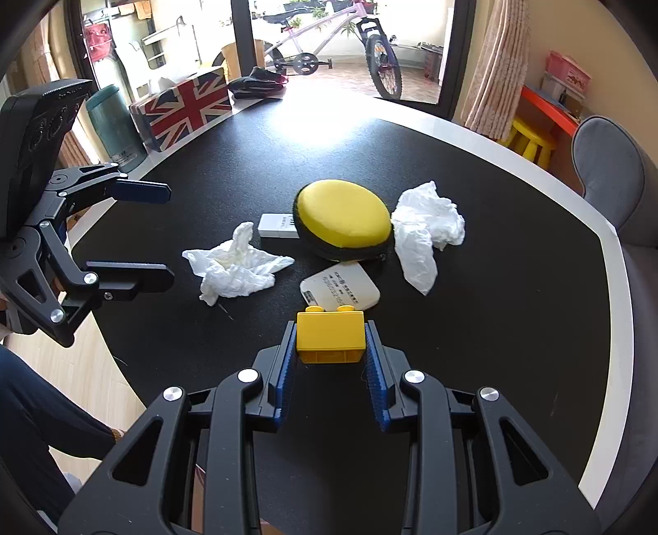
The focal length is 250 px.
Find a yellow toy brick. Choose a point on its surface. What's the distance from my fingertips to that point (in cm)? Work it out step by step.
Where the fingertips would meet: at (330, 336), depth ≈ 12.9 cm
Yellow toy brick: at (331, 337), depth ≈ 10.9 cm
Forward = object depth − fingertip depth = 10.9 − 12.9 = -2.0 cm
Right of the fingertips ≈ 0.0 cm
Down from the fingertips ≈ -0.5 cm
Distance = √(forward² + right² + down²) = √((-2.0)² + 0.0² + (-0.5)²) = 2.1 cm
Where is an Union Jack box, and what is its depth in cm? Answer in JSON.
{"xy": [185, 107], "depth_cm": 30.7}
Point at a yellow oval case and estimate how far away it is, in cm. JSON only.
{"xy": [343, 217], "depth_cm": 17.1}
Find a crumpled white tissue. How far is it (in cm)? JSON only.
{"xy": [234, 268], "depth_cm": 16.3}
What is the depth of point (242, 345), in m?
0.160
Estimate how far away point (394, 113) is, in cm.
35.1
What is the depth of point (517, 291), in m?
0.175
